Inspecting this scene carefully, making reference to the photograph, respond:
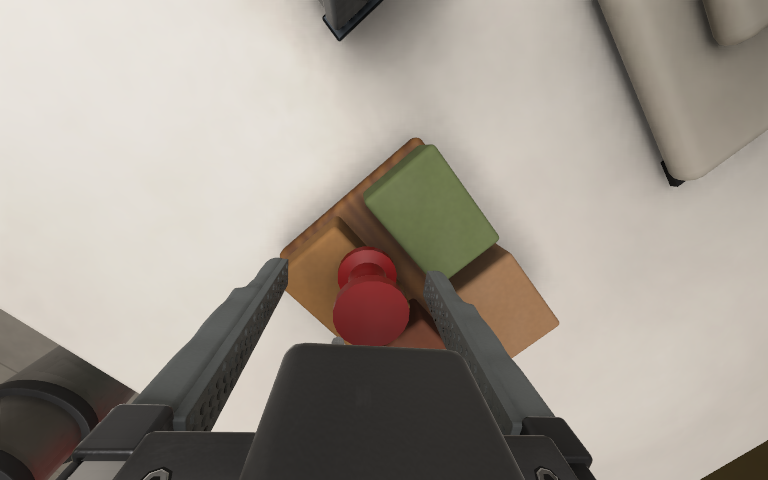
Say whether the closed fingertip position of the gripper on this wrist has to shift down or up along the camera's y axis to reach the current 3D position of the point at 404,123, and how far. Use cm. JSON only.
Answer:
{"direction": "up", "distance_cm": 12.2}

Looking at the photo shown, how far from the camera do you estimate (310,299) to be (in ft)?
0.708

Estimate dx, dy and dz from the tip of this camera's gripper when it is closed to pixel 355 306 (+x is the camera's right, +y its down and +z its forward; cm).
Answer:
(-0.1, 1.5, -1.0)

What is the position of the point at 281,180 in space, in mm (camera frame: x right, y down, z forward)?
(-89, -52, 242)

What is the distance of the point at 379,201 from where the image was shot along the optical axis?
19.8 centimetres

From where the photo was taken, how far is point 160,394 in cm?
6.9

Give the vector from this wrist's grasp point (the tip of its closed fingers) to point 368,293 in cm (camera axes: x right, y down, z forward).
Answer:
(0.7, 0.7, -1.2)

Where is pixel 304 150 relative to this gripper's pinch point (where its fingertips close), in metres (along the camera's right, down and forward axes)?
(-0.052, -0.098, 0.070)

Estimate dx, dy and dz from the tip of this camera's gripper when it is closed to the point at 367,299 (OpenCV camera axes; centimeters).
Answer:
(0.6, 1.1, -1.1)

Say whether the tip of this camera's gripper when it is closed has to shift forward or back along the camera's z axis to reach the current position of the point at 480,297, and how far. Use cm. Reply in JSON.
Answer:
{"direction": "forward", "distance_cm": 6.5}

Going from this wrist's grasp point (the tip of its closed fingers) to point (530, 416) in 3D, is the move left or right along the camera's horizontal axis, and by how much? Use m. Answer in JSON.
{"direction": "right", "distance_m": 0.055}

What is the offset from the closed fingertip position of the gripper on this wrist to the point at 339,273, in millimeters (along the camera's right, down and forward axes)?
(-17, 2, 36)

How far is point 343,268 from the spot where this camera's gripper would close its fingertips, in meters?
0.037

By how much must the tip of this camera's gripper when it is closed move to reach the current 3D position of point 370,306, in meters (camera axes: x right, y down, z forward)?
(0.008, 0.015, -0.009)

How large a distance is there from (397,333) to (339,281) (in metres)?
0.062

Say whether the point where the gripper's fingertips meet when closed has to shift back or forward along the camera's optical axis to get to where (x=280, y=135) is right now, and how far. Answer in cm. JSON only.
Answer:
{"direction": "forward", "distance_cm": 6.4}

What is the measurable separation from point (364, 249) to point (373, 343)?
0.066m

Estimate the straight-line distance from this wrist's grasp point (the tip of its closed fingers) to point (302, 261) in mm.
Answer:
60

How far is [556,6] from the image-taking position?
0.732 ft

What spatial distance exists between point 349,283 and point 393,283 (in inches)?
0.98
